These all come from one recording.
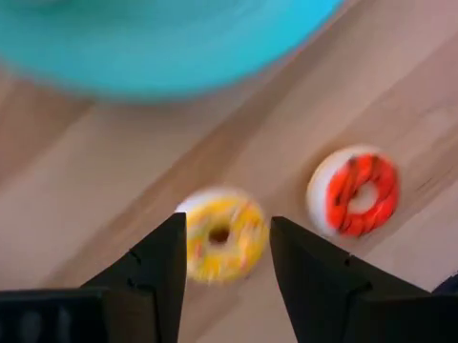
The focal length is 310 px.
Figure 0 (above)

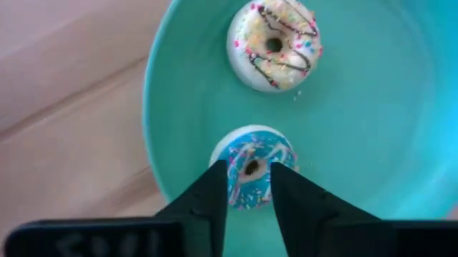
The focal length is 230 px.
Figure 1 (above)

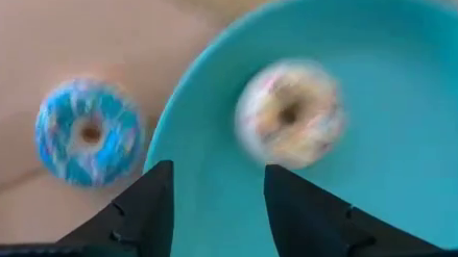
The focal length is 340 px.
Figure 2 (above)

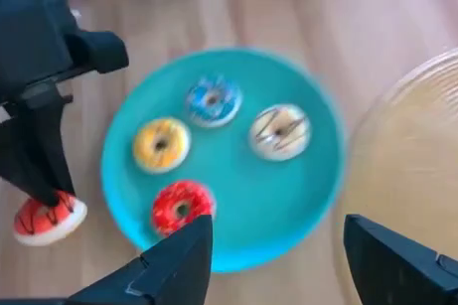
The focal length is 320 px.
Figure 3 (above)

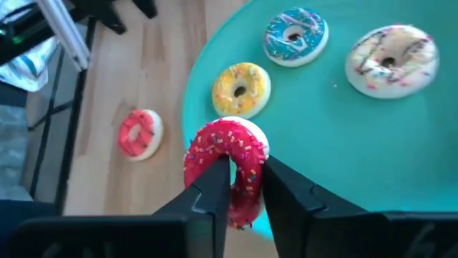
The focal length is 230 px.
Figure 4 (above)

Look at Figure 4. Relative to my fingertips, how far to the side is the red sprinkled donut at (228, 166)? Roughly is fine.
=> 10 mm to the left.
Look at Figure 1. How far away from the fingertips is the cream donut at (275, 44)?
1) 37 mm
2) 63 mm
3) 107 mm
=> 2) 63 mm
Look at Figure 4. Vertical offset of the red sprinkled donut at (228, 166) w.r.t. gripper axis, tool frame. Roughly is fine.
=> 10 mm up.
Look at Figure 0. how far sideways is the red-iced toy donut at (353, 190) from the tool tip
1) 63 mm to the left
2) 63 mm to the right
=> 2) 63 mm to the right
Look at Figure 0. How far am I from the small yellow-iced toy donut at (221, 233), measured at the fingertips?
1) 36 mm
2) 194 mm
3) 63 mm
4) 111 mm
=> 1) 36 mm
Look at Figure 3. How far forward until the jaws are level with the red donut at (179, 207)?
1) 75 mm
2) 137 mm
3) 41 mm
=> 2) 137 mm
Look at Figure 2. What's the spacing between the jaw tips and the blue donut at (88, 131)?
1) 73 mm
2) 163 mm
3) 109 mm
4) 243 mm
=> 1) 73 mm
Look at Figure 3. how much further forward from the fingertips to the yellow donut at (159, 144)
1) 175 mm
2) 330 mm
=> 1) 175 mm
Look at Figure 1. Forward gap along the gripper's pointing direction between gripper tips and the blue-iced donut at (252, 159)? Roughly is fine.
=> 9 mm.
